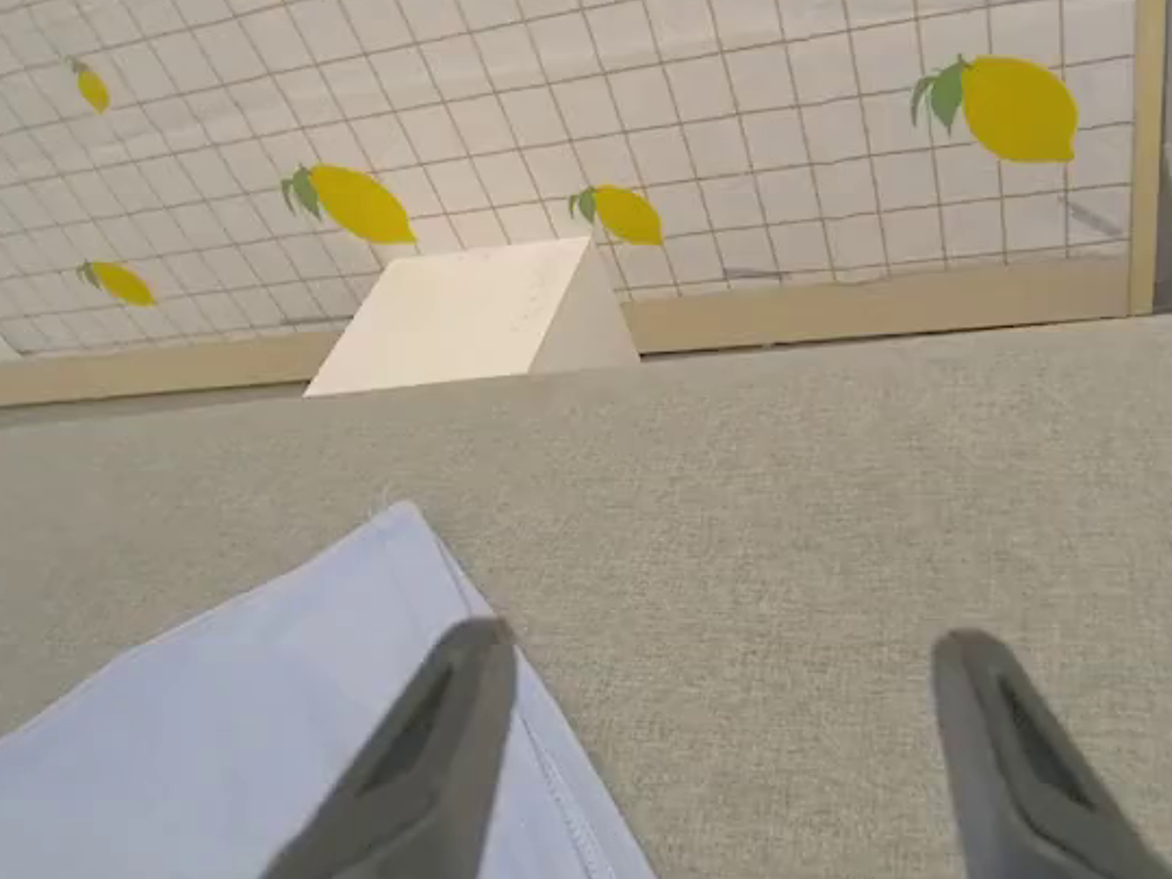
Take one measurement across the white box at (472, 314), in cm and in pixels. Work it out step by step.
Physical size ≈ 25.1 cm
Edges: (348, 327), (618, 300)
Size in the image = √((618 − 348)² + (327 − 300)²) = 271 px
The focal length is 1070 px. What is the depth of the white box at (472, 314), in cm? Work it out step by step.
Distance from the camera = focal length × physical size ÷ size in the image = 1070 × 25.1 ÷ 271 = 99.1 cm
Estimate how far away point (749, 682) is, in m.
0.318
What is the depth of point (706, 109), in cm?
86.0
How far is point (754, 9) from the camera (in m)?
0.791
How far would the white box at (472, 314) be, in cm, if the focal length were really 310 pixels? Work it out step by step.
Distance from the camera = focal length × physical size ÷ size in the image = 310 × 25.1 ÷ 271 = 28.7 cm
